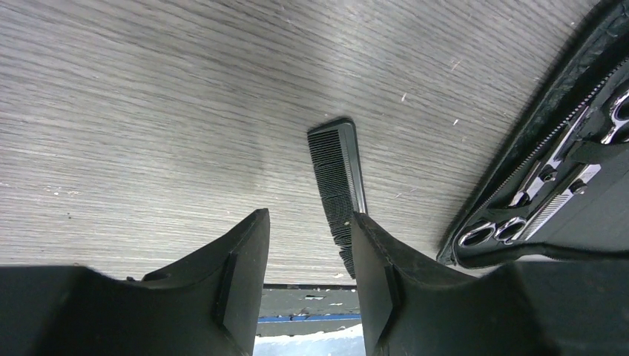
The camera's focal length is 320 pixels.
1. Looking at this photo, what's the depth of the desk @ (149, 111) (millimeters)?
Its depth is about 115 mm.
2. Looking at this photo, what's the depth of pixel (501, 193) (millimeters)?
Its depth is about 191 mm.
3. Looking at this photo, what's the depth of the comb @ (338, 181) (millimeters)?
Its depth is about 165 mm.
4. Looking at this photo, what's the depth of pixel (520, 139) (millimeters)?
Its depth is about 158 mm.
